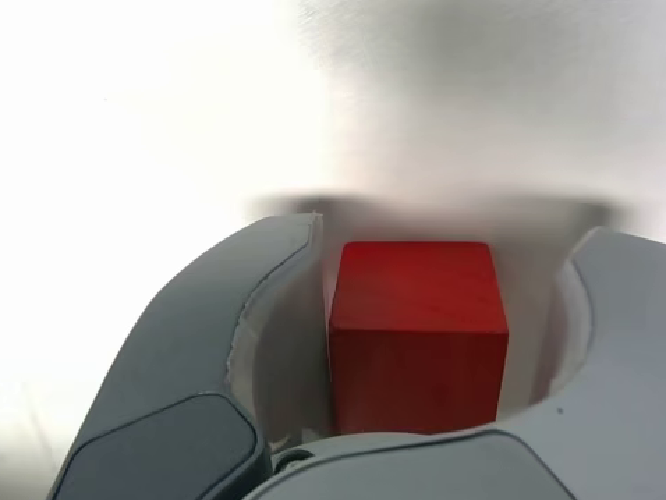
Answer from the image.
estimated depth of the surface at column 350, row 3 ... 124 mm
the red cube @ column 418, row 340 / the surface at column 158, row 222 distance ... 87 mm
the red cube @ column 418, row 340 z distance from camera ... 115 mm
